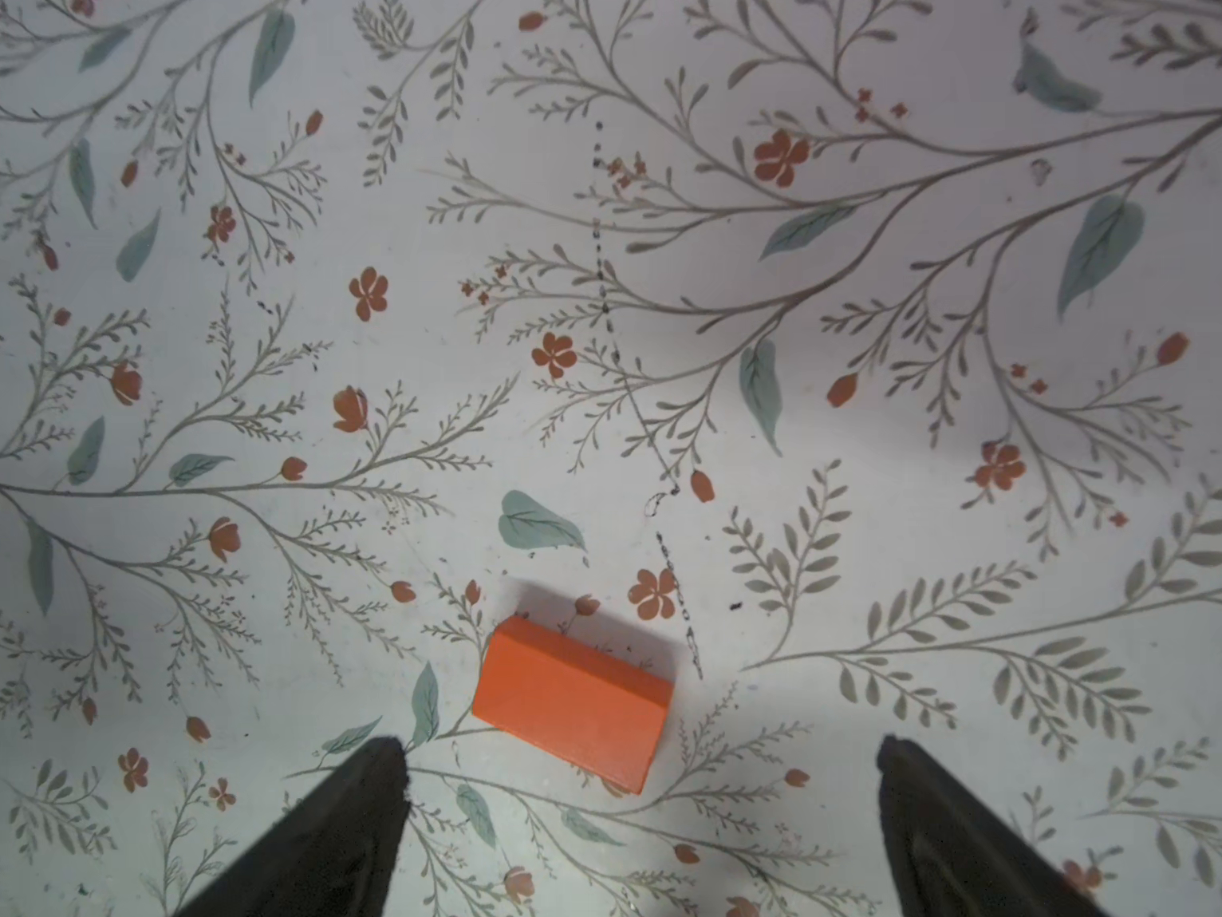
What size is the red-orange block along its longest edge? -> about 5.9 cm
From this vantage point, how far off is the red-orange block? -> about 16.7 cm
